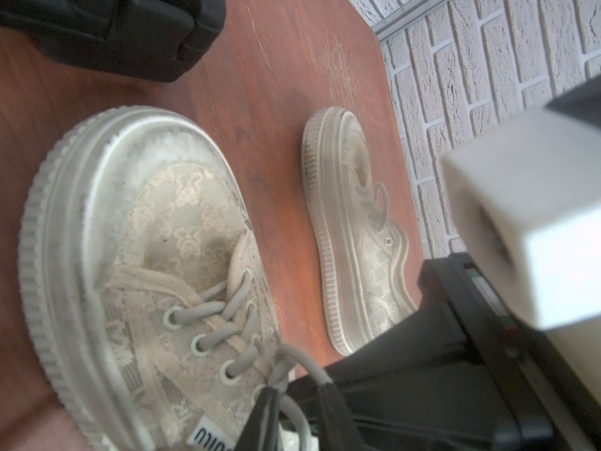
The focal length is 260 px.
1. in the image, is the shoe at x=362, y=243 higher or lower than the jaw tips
Higher.
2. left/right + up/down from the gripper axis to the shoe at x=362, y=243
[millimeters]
Right 59 mm; down 25 mm.
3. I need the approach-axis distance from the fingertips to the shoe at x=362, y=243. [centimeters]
16.3 cm.
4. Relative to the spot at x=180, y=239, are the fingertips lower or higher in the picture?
Lower.
